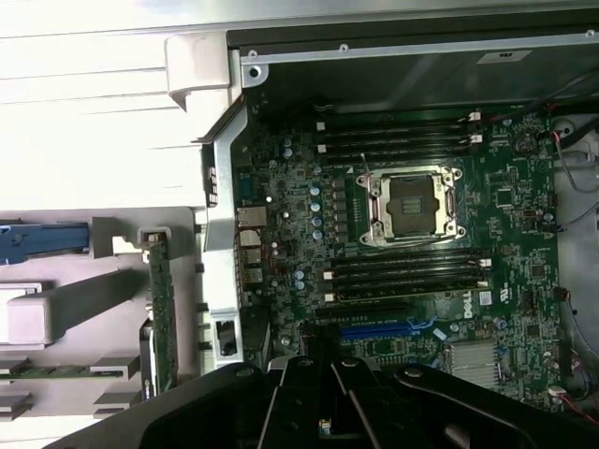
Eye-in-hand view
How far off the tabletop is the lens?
36.2 centimeters
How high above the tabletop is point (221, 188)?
14.7 centimeters
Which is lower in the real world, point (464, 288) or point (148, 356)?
point (464, 288)
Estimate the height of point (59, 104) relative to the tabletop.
0.0 centimeters
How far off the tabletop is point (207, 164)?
14.7 centimeters
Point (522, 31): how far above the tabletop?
14.7 centimeters
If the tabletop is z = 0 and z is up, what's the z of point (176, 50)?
16.3 centimeters
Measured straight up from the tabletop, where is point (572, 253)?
0.0 centimeters
